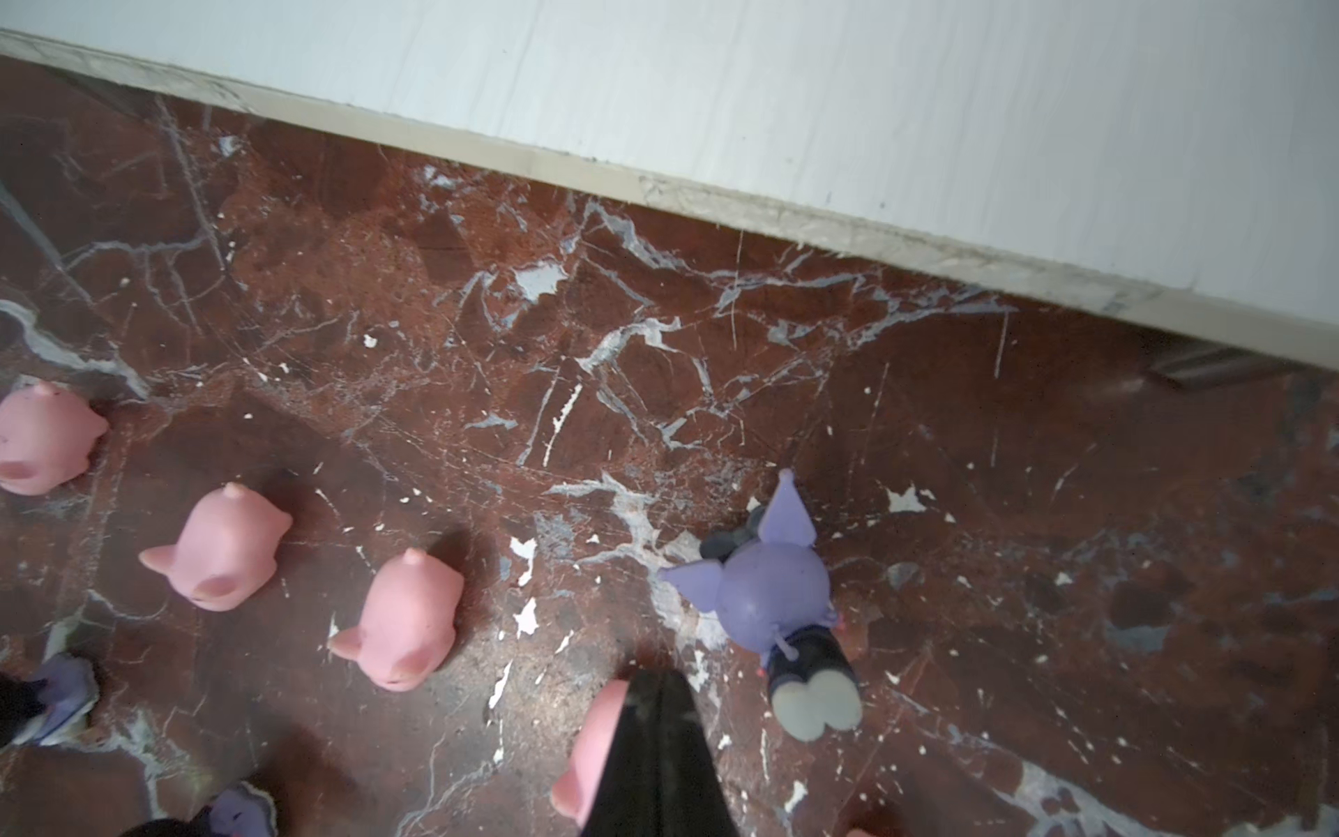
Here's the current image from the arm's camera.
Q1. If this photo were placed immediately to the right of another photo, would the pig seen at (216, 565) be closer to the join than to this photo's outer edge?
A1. Yes.

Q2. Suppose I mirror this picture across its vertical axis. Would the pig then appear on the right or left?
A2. Right.

